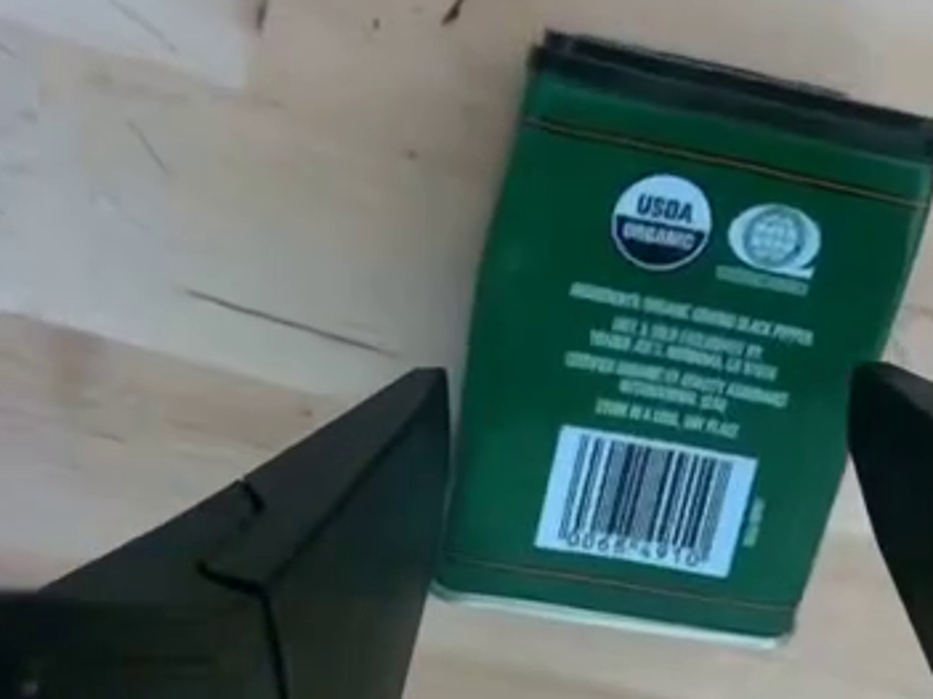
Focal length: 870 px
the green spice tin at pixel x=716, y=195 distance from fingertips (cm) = 2.9
